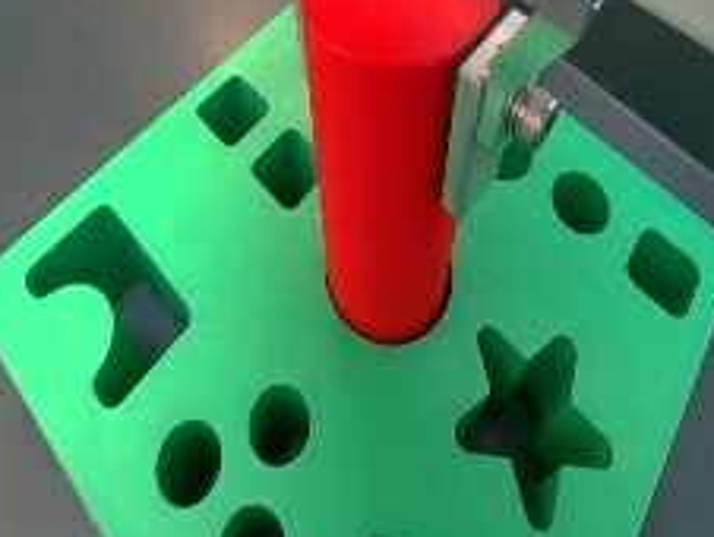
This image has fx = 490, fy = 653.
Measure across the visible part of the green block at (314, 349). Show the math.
Real span: about 25.1 cm
Opposite edges: (20, 240), (657, 476)
Span in pixels = sqrt((657 - 20)^2 + (476 - 240)^2) = 679 px
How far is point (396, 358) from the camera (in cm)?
18.1
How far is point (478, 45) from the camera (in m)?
0.11
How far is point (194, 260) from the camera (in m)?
0.20
